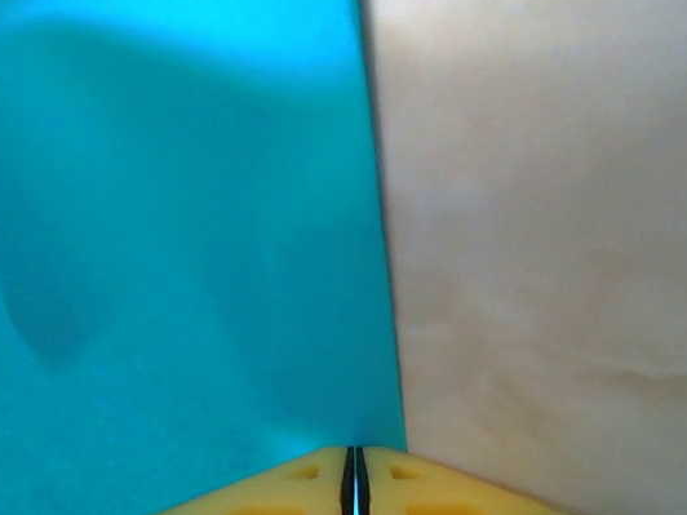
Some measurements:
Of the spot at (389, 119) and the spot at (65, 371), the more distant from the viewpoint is the spot at (65, 371).
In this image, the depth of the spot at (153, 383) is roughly 11 centimeters.
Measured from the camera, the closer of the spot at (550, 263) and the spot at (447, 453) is the spot at (550, 263).
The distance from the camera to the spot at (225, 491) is 7 centimeters.
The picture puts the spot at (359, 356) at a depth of 8 centimeters.
